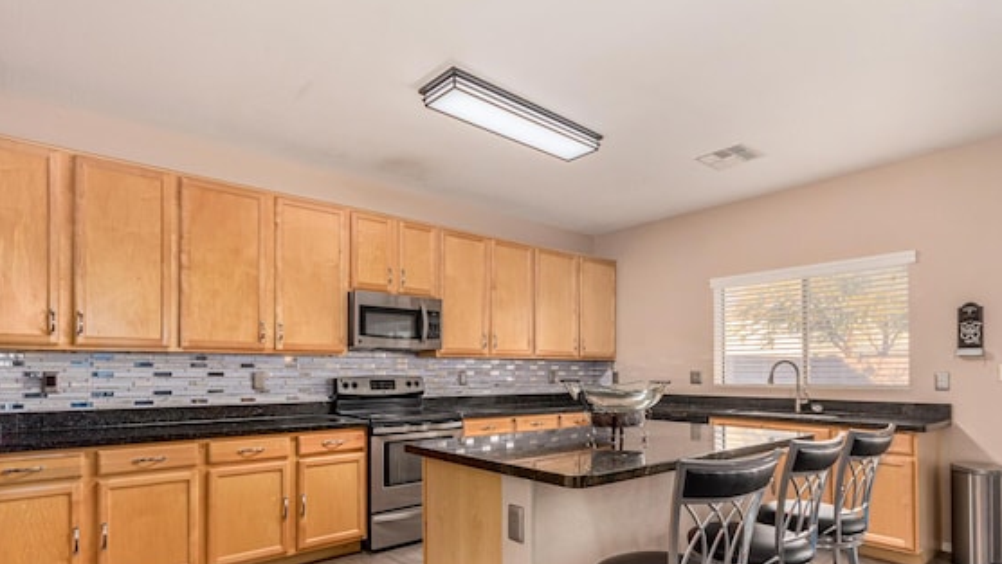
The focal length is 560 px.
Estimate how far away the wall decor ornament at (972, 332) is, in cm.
370.1
